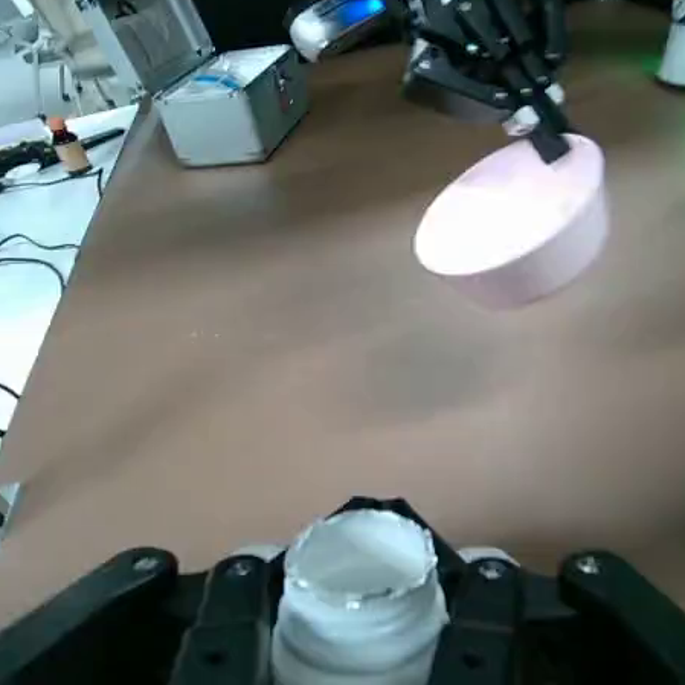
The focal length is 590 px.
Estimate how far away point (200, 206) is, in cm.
87.3
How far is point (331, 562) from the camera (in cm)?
11.4
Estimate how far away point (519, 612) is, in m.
0.096
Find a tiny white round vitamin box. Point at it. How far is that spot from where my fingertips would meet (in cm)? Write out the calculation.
Where the fingertips would meet: pixel (381, 519), depth ≈ 15.6 cm
Tiny white round vitamin box: pixel (357, 585), depth ≈ 10.0 cm
Forward = object depth - fingertip depth = 10.0 - 15.6 = -5.6 cm
Right of the fingertips ≈ -0.1 cm
Down from the fingertips ≈ -0.7 cm
Distance = √(forward² + right² + down²) = √((-5.6)² + (-0.1)² + (-0.7)²) = 5.6 cm
